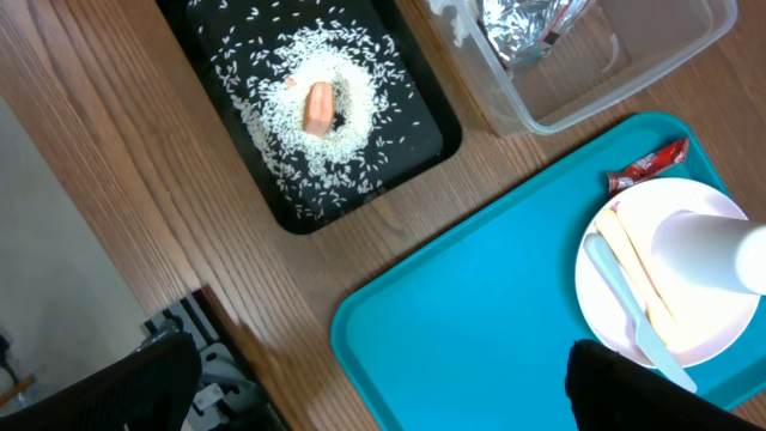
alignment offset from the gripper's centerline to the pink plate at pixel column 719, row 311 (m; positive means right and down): [0.34, 0.18]
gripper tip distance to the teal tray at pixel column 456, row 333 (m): 0.31
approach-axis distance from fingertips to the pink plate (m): 0.23
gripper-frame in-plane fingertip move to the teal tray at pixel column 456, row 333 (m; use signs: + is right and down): [0.07, 0.20]
